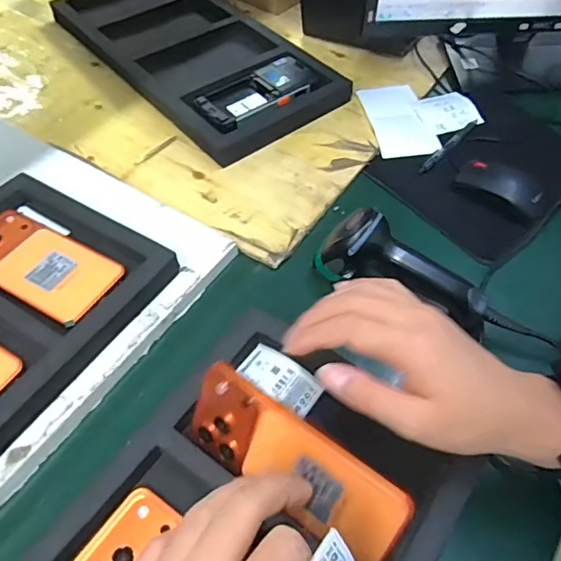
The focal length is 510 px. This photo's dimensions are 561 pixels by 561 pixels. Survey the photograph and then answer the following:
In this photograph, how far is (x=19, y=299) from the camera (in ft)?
1.594

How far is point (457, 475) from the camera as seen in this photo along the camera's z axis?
1.250 feet

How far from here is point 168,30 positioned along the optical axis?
76.7 centimetres

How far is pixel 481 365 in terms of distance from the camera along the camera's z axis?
1.043 feet

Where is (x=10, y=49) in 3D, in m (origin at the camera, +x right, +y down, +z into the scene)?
(-0.407, -0.352, 0.796)

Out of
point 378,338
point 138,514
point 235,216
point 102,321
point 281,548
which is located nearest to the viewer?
point 281,548

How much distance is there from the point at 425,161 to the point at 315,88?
185 millimetres

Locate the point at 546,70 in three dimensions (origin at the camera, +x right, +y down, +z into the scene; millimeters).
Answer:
(418, -330, 770)

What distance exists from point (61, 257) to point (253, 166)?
24.2 centimetres

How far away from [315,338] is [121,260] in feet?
0.861

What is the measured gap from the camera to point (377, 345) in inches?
11.97

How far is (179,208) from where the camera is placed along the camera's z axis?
58.7cm

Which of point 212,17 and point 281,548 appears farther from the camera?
point 212,17

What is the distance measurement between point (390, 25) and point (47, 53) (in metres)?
0.511

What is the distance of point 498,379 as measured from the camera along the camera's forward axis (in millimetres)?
320

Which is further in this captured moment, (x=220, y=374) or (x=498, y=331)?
(x=498, y=331)

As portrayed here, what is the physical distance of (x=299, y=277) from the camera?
524 mm

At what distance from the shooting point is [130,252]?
0.509 metres

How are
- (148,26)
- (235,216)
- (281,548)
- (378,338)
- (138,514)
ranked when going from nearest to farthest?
(281,548) < (378,338) < (138,514) < (235,216) < (148,26)

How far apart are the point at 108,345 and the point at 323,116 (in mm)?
401

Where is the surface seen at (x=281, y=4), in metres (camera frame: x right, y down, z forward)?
(0.002, -0.457, 0.833)

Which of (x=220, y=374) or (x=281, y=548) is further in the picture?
(x=220, y=374)

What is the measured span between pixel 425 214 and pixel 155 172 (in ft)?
1.068
